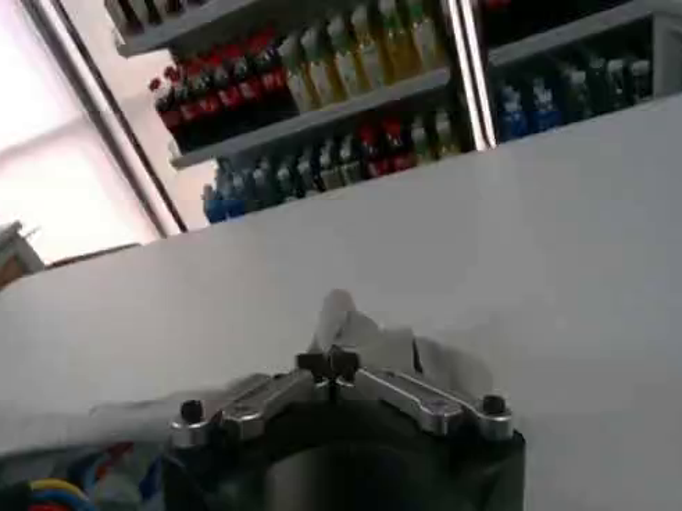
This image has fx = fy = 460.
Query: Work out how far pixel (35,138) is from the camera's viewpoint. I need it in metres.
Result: 2.1
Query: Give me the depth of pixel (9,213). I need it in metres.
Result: 2.2
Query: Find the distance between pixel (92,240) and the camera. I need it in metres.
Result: 2.2
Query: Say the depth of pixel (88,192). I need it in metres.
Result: 2.2
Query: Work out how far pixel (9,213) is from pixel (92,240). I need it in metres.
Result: 0.5
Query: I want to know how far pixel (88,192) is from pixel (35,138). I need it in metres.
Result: 0.3
